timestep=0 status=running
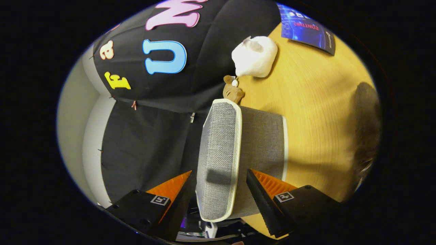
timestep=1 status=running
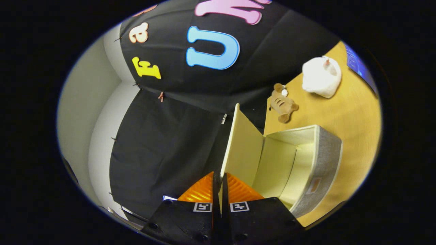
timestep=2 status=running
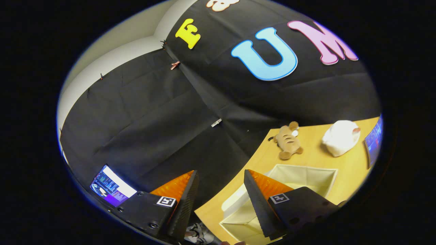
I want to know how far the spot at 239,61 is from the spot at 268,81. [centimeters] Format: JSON {"value_cm": 22.6}
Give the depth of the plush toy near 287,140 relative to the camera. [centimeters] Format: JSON {"value_cm": 45.5}
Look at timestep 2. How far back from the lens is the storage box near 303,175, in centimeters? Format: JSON {"value_cm": 20.9}
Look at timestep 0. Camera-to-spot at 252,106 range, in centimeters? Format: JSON {"value_cm": 42.0}
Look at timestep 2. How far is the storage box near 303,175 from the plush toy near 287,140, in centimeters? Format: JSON {"value_cm": 27.5}
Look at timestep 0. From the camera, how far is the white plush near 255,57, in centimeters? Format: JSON {"value_cm": 23.8}
